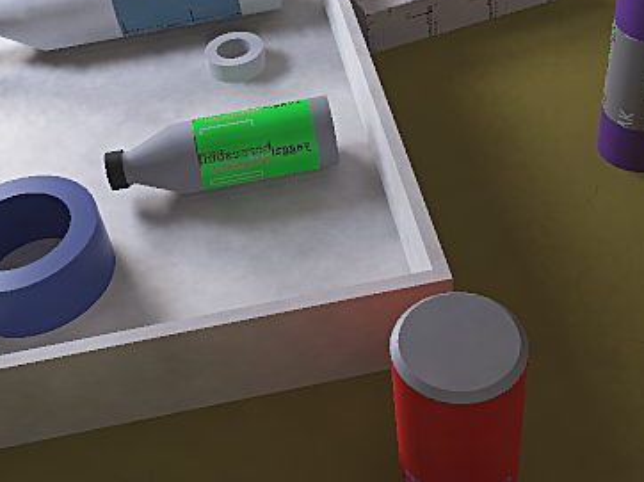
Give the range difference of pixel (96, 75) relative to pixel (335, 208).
about 15.7 centimeters

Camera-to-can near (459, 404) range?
about 40.9 centimeters

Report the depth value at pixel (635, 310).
about 57.9 centimeters

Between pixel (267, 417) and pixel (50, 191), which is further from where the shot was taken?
pixel (50, 191)

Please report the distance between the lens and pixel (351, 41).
about 70.2 centimeters

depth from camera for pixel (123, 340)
about 51.0 centimeters

